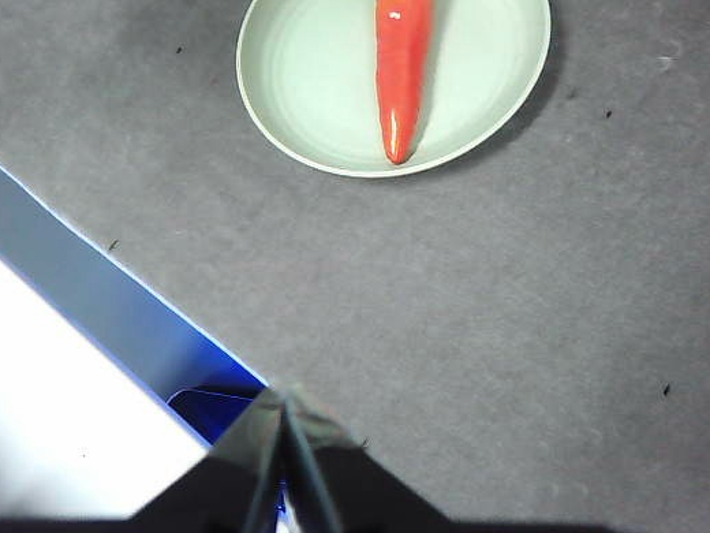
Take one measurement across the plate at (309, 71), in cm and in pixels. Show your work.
True size ≈ 19.2 cm
Edge pixels: (238, 66), (542, 66)
Size in pixels = 542 - 238 = 304 px
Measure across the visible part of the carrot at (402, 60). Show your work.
True size ≈ 3.2 cm
Edge pixels: (376, 60), (426, 60)
Size in pixels = 426 - 376 = 50 px
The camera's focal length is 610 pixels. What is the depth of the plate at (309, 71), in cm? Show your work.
Depth = focal length · true size / size in pixels = 610 · 19.2 / 304 = 38.5 cm
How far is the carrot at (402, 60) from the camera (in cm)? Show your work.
Depth = focal length · true size / size in pixels = 610 · 3.2 / 50 = 39.0 cm
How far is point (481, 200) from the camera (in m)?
0.38
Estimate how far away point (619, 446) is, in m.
0.32
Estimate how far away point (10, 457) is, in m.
0.39
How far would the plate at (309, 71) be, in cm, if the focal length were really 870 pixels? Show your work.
Depth = focal length · true size / size in pixels = 870 · 19.2 / 304 = 54.9 cm
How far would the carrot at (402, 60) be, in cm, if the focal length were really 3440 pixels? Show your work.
Depth = focal length · true size / size in pixels = 3440 · 3.2 / 50 = 220.2 cm
